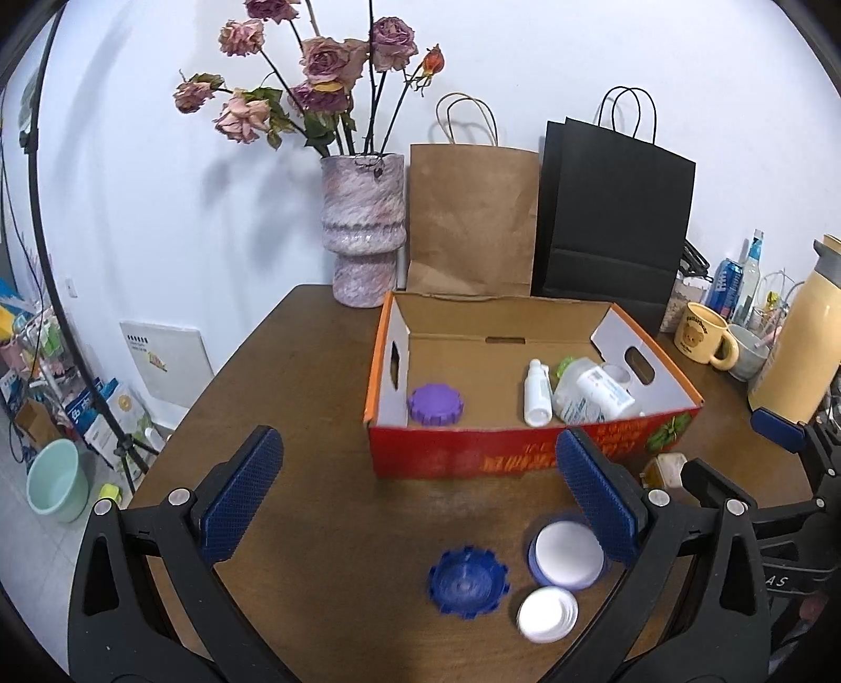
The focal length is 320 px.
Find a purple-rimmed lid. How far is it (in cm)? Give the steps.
Position in the image: (433, 404)
Endpoints: (408, 404), (463, 404)
Size in the image = 463 − 408 = 55 px
Physical size ≈ 5.4 cm
Depth = focal length × physical size ÷ size in the image = 320 × 5.4 ÷ 55 = 31.4 cm
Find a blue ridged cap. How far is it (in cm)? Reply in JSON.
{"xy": [468, 584], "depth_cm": 17.0}
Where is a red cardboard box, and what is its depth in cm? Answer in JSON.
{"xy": [477, 347], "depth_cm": 42.7}
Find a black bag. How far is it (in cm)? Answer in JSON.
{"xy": [614, 205], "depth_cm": 38.8}
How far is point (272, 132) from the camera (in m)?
0.33
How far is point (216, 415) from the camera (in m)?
0.29
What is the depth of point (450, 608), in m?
0.14
